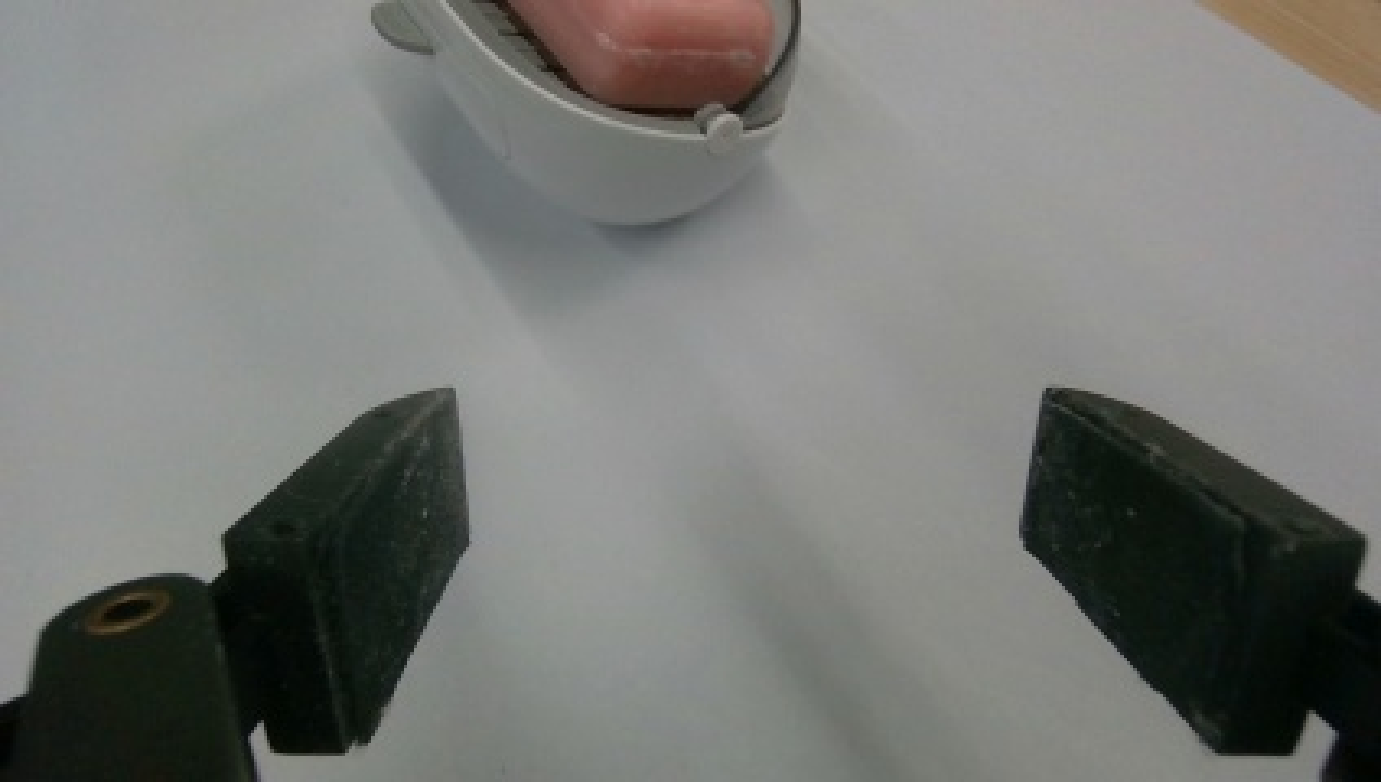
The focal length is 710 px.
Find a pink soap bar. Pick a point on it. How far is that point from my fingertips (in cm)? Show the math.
Where the fingertips would meet: pixel (745, 431), depth ≈ 11.2 cm
Pink soap bar: pixel (649, 53), depth ≈ 16.0 cm
Ahead = object depth - fingertip depth = 16.0 - 11.2 = 4.8 cm
Right of the fingertips ≈ -1.8 cm
Down from the fingertips ≈ -8.3 cm
Straight-line distance = √(ahead² + right² + down²) = √(4.8² + (-1.8)² + (-8.3)²) = 9.8 cm
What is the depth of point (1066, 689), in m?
0.148
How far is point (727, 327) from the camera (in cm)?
19.1
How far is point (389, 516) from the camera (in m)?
0.076
